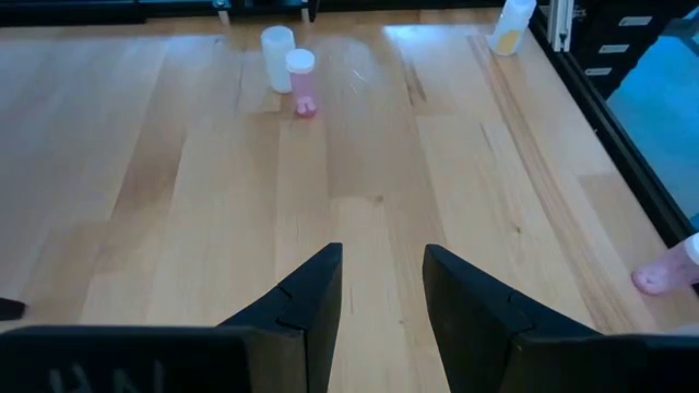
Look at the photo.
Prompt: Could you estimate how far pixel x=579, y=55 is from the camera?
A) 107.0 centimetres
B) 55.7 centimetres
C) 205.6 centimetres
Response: B

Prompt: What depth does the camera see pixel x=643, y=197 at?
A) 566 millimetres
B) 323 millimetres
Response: B

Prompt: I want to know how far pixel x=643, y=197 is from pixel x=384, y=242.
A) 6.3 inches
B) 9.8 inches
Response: B

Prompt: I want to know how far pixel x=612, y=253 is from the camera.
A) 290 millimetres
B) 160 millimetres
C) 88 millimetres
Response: A

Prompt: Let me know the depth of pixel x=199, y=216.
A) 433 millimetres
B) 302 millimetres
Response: B

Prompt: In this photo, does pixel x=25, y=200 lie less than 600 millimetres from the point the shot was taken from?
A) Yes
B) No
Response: A

